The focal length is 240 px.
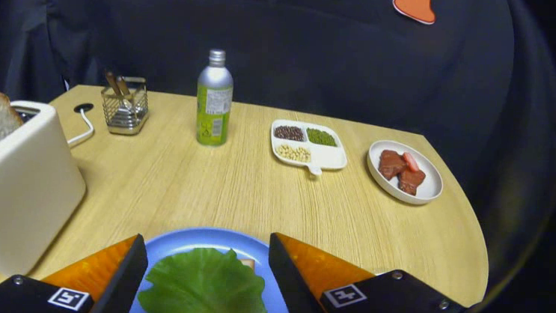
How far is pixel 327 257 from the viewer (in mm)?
119

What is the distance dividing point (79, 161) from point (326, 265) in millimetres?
420

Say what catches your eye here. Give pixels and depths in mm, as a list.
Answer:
- toaster (4, 198): 111 mm
- bread (248, 263): 262 mm

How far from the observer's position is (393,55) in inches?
23.95

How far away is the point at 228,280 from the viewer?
0.744 ft

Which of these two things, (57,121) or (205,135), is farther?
(205,135)

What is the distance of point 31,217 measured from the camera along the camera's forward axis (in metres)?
0.151

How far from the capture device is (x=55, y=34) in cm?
48.7

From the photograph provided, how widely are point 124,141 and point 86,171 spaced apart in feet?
0.368

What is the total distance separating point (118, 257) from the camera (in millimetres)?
96

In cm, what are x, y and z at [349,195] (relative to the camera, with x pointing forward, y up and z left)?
(42.8, -8.1, -13.2)

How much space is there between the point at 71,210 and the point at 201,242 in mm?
181

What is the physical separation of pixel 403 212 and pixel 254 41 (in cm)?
58.9

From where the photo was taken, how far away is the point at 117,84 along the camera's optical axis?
317 millimetres

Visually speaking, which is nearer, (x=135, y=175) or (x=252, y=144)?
(x=135, y=175)

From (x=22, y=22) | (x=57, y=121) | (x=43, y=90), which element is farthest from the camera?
(x=43, y=90)

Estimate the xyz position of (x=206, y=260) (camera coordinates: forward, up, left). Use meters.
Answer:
(0.242, -0.134, 0.071)

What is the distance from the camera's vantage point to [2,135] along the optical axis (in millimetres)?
125
